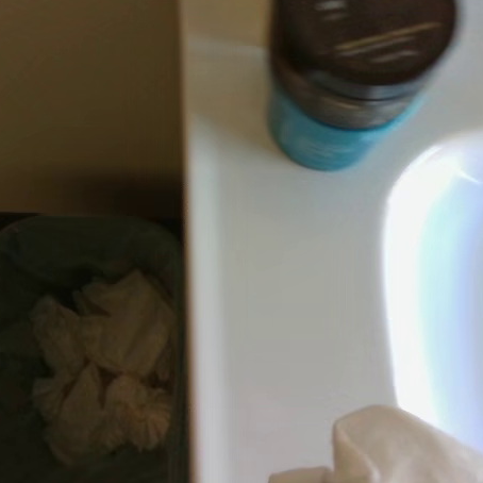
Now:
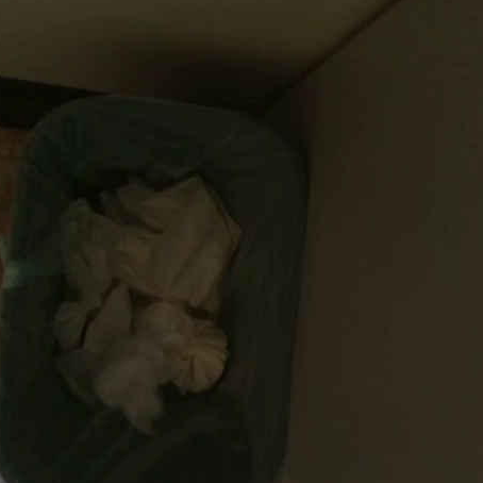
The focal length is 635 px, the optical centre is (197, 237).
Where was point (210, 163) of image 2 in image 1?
[139, 258]
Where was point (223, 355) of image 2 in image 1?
[169, 415]
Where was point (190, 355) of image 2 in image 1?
[143, 417]
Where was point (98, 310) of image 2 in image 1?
[71, 385]
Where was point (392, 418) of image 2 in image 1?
hidden
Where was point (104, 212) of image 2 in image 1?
[76, 306]
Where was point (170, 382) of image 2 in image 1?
[129, 442]
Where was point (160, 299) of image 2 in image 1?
[121, 373]
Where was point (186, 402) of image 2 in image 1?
[141, 457]
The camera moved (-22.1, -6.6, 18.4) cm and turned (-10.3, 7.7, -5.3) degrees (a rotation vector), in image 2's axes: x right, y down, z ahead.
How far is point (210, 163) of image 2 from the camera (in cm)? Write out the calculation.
Same point in image 1: (139, 258)
Lens distortion: small
Without the rotation = (139, 258) rotated by (10.3, -7.7, 5.3) degrees = (54, 133)
Disparity in x = 54 - 210 = -156 px
Pixels from centre = 54 - 197 = -143 px
Depth = (focal length * move right - pixels from centre * move ahead) / disparity = (635 * (-22.1) - (-143) * 18.4) / (-156) = (-14033.5 - (-2631.2)) / (-156) = -11402.3 / (-156) = 73.1 cm
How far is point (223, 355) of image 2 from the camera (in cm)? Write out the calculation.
Same point in image 1: (169, 415)
Lens distortion: small
Without the rotation = (169, 415) rotated by (10.3, -7.7, 5.3) degrees = (74, 291)
Disparity in x = 74 - 223 = -149 px
Pixels from centre = 74 - 197 = -123 px
Depth = (focal length * move right - pixels from centre * move ahead) / disparity = (635 * (-22.1) - (-123) * 18.4) / (-149) = (-14033.5 - (-2263.2)) / (-149) = -11770.3 / (-149) = 79.0 cm
